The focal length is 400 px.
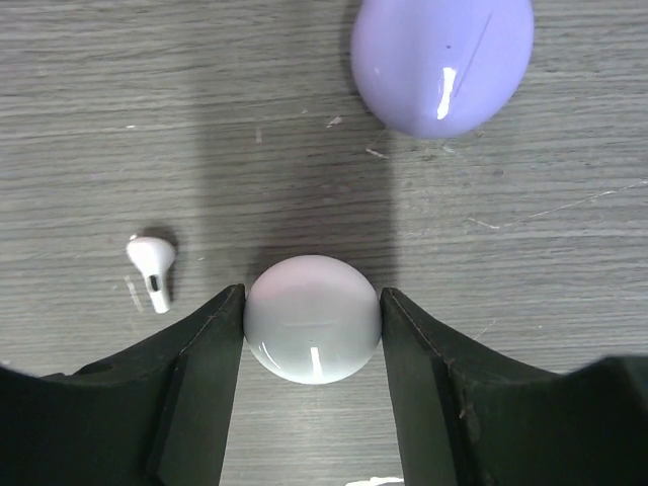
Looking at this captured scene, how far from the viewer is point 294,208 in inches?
5.65

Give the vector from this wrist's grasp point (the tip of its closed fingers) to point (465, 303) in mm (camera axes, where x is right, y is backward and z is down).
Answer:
(61, -9, 4)

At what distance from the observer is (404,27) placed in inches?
4.05

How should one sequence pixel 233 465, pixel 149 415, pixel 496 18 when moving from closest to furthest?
pixel 149 415, pixel 496 18, pixel 233 465

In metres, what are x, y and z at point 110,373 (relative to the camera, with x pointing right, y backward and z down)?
(-0.037, -0.069, 0.022)

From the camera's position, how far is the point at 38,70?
126 mm

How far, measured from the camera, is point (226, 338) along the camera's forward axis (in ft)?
0.390

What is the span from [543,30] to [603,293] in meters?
0.102

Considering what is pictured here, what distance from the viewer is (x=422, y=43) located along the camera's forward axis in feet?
0.340

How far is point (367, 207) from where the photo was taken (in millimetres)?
143

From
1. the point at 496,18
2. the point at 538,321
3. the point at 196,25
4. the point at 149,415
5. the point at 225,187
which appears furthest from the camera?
the point at 538,321

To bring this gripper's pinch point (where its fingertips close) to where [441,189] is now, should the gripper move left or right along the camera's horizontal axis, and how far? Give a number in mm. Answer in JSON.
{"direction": "right", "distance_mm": 46}

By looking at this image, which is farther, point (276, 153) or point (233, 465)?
point (233, 465)

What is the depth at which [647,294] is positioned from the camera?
156 mm

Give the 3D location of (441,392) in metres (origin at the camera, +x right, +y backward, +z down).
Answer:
(0.023, -0.075, 0.027)

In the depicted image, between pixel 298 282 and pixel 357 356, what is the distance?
3.2 cm

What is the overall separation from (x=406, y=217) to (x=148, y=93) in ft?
0.318

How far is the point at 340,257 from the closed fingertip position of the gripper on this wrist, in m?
0.018

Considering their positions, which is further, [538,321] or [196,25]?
[538,321]

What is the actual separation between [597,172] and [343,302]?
3.91 inches

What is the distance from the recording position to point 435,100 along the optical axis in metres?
0.110

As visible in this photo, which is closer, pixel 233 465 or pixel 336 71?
pixel 336 71

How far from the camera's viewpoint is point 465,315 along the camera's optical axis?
0.528 feet

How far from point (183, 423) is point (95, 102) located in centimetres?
10.7

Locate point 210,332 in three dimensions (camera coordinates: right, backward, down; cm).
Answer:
(-2.8, -10.1, 2.2)

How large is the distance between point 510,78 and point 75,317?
180mm

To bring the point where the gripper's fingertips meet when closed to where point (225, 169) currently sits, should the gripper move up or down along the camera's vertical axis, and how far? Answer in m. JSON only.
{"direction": "up", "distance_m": 0.045}
